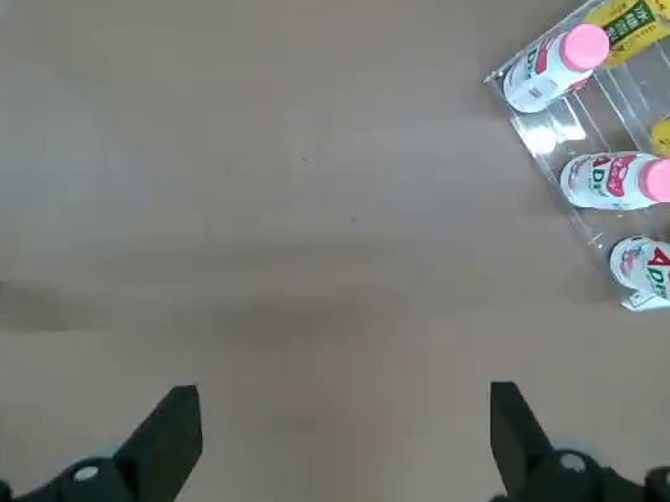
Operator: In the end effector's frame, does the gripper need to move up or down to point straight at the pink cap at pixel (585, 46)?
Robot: Up.
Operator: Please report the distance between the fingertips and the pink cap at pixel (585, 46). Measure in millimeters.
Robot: 381 mm.
